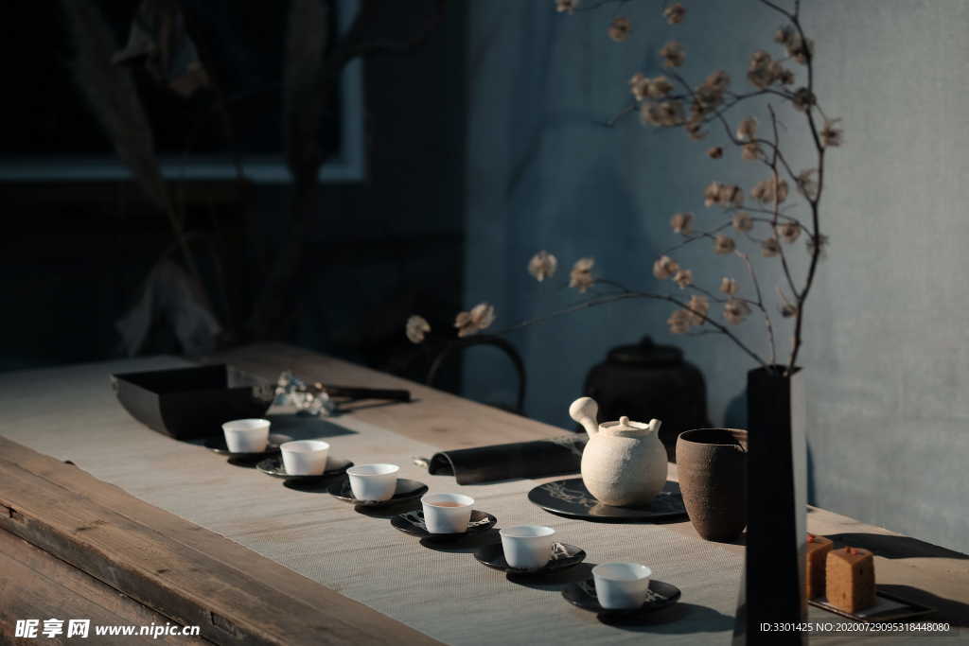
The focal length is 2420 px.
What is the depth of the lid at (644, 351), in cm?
364.7
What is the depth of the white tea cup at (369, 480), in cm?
286.3
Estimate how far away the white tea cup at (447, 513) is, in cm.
272.1
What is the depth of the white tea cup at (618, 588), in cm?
243.1
